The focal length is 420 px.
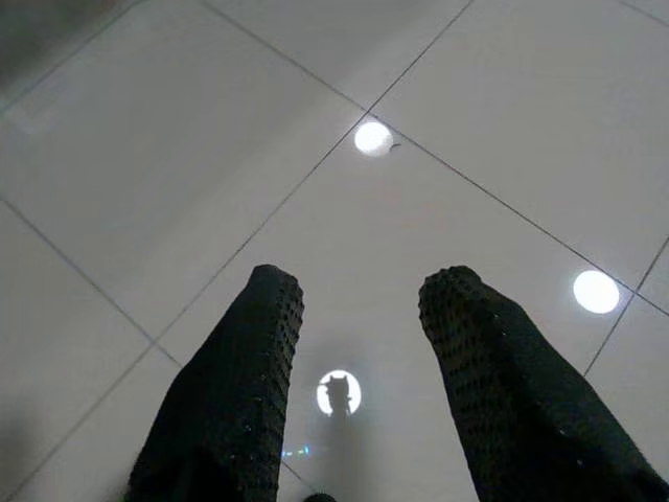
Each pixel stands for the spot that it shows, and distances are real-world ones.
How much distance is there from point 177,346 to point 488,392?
64.9cm

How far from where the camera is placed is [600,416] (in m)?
0.059

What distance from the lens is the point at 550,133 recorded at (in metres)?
0.794

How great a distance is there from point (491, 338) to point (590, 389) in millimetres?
16

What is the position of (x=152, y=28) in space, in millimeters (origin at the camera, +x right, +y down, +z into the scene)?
(-362, -443, 854)

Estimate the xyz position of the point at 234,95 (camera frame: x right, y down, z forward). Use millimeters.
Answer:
(-186, -292, 814)

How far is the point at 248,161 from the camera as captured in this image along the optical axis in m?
0.775

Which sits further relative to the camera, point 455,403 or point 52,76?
point 52,76

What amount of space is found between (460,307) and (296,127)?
0.754 m

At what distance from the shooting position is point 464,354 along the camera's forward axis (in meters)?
0.080

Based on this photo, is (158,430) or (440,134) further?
(440,134)

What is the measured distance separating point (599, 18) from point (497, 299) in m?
1.053

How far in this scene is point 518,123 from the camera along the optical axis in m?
0.797

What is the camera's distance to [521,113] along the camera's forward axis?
31.62 inches

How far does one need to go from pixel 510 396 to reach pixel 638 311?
0.793 meters

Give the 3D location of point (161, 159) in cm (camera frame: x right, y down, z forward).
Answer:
(-31.5, -16.3, 78.6)

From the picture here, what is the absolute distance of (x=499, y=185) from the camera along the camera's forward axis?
2.496ft

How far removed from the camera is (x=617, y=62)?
32.79 inches

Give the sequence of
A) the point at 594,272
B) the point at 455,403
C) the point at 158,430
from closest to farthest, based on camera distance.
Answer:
the point at 158,430, the point at 455,403, the point at 594,272

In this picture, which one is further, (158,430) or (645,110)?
(645,110)

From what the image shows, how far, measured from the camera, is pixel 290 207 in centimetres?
73.9

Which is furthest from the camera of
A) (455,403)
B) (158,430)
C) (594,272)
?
(594,272)

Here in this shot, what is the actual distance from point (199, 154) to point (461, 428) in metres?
0.781
